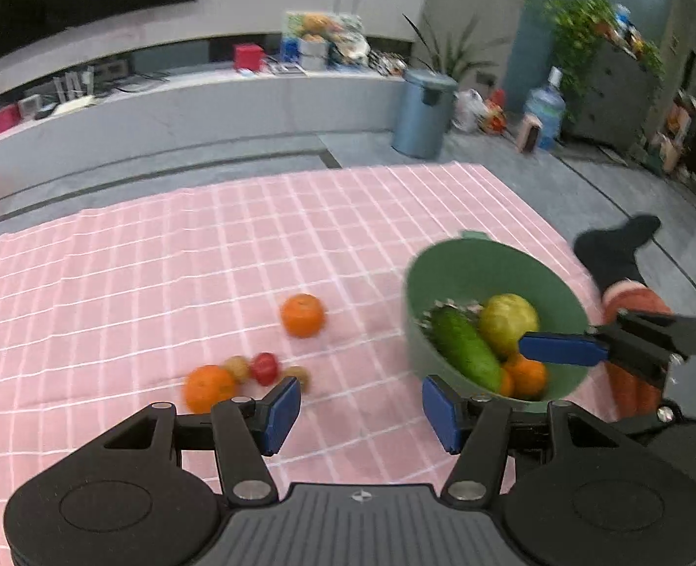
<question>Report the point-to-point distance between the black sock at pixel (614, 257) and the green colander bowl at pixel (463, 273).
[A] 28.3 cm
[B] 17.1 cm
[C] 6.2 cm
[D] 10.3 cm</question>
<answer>A</answer>
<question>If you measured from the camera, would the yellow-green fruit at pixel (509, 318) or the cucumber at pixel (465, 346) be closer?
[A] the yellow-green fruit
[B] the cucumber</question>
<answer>B</answer>
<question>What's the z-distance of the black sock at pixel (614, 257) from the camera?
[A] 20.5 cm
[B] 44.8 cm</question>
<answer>B</answer>
